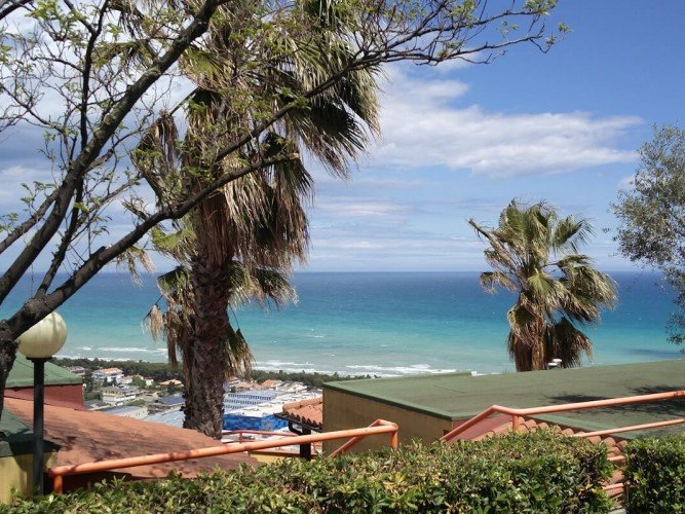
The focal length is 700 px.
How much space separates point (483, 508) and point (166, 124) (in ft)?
20.8

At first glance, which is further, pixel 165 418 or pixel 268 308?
pixel 165 418

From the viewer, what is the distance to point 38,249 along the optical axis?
4694mm

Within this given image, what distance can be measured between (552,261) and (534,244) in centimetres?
73

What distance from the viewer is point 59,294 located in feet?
15.1

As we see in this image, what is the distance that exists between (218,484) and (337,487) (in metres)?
0.75

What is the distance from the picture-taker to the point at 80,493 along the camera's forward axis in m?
4.02

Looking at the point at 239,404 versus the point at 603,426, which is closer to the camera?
the point at 603,426

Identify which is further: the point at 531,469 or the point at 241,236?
the point at 241,236

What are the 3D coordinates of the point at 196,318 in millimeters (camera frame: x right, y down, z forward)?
(-2165, 907, 10389)

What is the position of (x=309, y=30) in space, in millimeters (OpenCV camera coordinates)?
(-360, -2480, 7668)

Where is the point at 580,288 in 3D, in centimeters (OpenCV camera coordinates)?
(579, 76, 1704)

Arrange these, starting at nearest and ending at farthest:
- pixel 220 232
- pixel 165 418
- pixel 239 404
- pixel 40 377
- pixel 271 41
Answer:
pixel 40 377 → pixel 271 41 → pixel 220 232 → pixel 165 418 → pixel 239 404

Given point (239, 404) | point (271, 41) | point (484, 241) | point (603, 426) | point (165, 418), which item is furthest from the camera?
point (239, 404)

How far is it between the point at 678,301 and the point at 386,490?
7939mm

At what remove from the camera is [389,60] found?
603 centimetres

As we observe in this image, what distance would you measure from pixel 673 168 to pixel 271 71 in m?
6.44

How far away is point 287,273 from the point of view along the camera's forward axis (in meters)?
11.8

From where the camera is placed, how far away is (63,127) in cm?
519

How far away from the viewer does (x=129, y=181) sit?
5.46 m

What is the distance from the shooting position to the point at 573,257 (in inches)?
679

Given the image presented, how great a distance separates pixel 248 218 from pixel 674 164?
6.64m

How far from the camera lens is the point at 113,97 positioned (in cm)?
534
